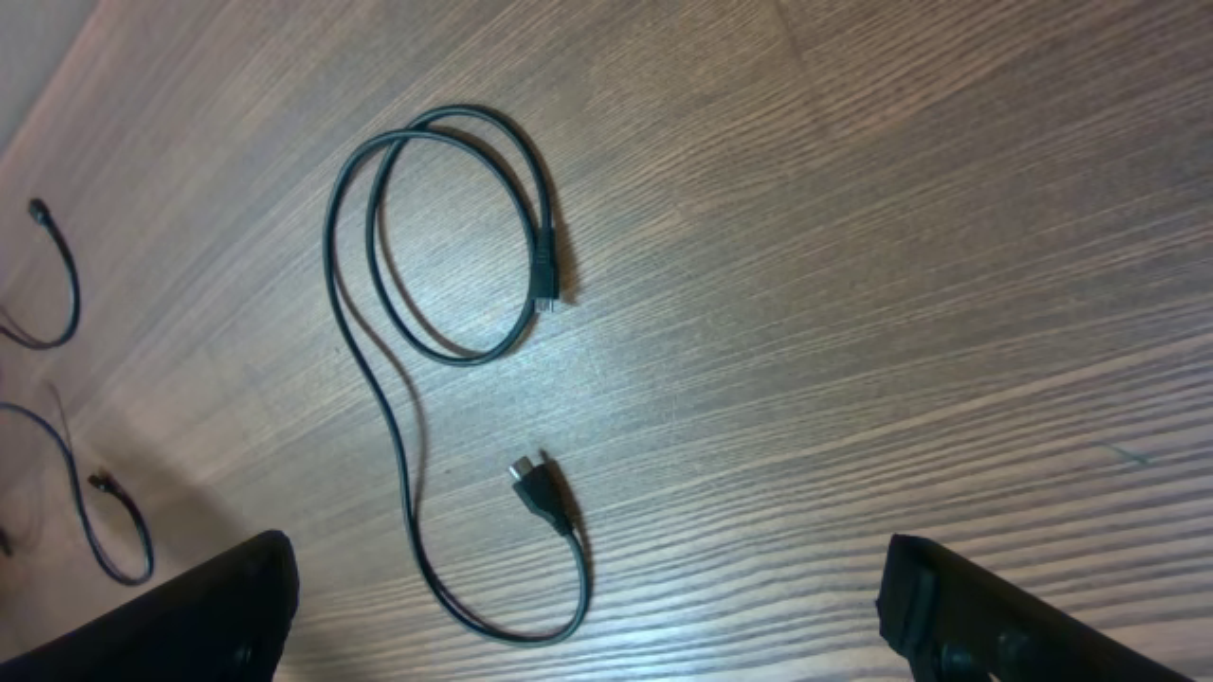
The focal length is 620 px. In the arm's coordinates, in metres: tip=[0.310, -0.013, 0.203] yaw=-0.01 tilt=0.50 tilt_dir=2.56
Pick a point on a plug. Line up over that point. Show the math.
Plug: at (537, 489)
Where the gripper would land: (795, 345)
Offset right in the image ≈ -0.140 m
Offset up in the image ≈ -0.095 m
Image right, in the arm's axes = (cos(yaw), sin(yaw)) = (cos(-0.01), sin(-0.01)) = (1.000, -0.010)
Image up, in the arm's axes = (-sin(yaw), cos(yaw)) = (0.010, 1.000)
Move = offset right × image right + offset up × image up = -0.140 × (1.000, -0.010) + (-0.095) × (0.010, 1.000) = (-0.141, -0.094) m
Goal = tip + move = (0.310, -0.013) + (-0.141, -0.094) = (0.169, -0.107) m
Length of the move = √((-0.141)² + (-0.094)²) = 0.169 m
Lined up to begin with (within 0.02 m)? 0.169 ≥ 0.02, so no
